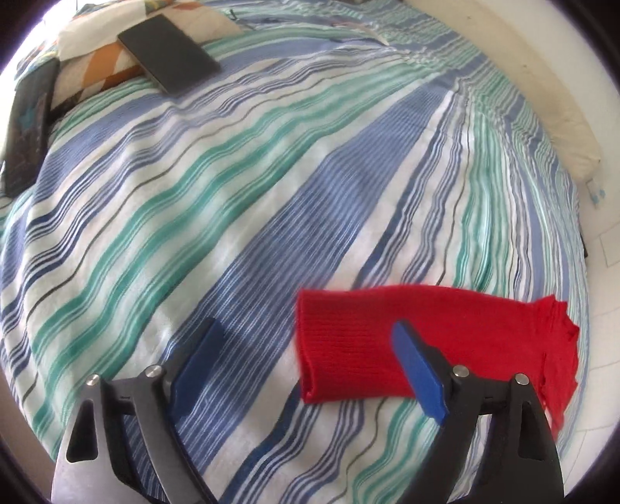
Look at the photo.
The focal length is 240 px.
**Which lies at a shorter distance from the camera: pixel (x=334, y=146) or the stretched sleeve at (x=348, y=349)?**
the stretched sleeve at (x=348, y=349)

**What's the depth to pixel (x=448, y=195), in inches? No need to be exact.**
8 inches

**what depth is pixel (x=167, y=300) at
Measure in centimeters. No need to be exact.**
10 centimeters

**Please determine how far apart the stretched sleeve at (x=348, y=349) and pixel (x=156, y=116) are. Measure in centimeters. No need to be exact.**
21 centimeters

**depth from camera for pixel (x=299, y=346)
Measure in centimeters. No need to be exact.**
11 centimeters

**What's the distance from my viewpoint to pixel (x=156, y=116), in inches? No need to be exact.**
5 inches

